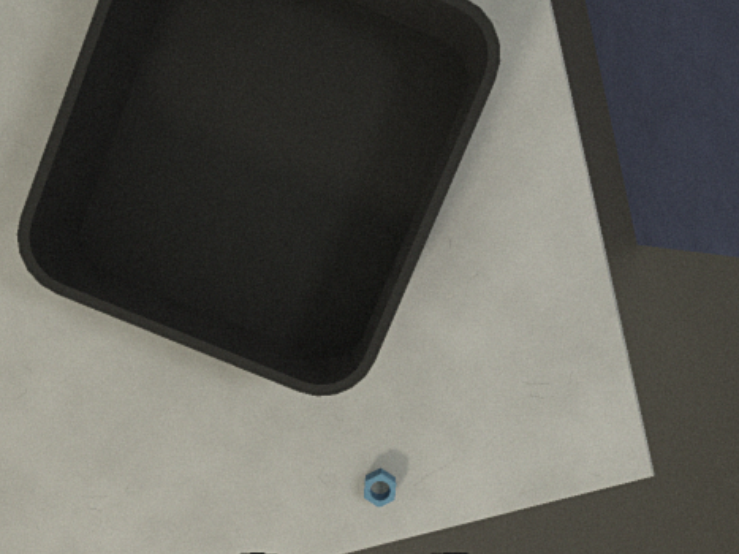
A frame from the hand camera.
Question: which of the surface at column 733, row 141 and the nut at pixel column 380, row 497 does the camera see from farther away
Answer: the surface at column 733, row 141

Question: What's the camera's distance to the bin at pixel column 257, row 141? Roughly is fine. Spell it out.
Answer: thirteen inches

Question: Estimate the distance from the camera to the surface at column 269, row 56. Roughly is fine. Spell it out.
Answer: thirteen inches

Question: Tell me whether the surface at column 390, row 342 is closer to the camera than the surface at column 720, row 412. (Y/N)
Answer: Y

